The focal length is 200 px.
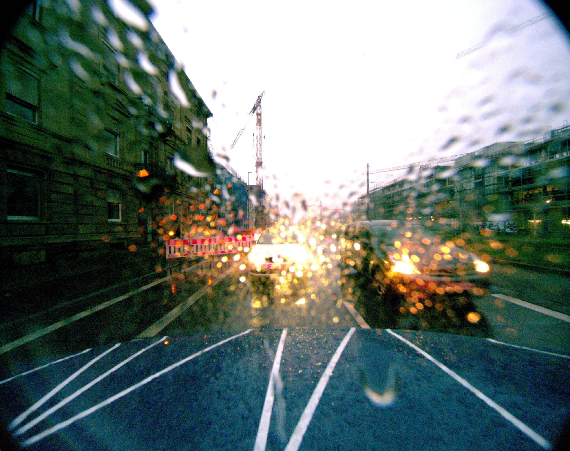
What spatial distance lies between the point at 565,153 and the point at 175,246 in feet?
192

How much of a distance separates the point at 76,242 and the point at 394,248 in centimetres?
1272

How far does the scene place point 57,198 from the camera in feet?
27.0

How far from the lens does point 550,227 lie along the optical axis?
36314 millimetres

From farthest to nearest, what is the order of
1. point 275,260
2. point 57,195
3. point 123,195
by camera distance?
point 123,195, point 57,195, point 275,260

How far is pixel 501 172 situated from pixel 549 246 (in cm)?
4409

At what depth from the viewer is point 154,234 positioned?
13.0m

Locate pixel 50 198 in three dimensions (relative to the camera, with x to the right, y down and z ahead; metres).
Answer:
(-9.38, -1.16, 7.99)

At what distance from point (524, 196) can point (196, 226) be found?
66612 millimetres

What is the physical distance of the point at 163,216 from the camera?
15.0 m

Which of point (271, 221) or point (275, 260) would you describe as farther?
point (271, 221)

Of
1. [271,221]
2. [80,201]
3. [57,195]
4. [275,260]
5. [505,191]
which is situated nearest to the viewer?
[275,260]

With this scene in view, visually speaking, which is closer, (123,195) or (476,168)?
(123,195)

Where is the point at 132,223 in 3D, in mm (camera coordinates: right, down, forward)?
(-9259, -279, 12096)

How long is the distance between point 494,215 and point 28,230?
67934mm

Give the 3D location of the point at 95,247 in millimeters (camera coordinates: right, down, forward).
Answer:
(-9207, 962, 9681)

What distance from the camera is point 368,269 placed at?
4.72m

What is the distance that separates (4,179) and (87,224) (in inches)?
117

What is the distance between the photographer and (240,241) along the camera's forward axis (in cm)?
1115

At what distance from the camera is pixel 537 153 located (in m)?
39.2

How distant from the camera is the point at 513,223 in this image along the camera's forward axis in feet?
122

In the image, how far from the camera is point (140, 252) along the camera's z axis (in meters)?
11.8

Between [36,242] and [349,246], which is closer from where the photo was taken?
[349,246]
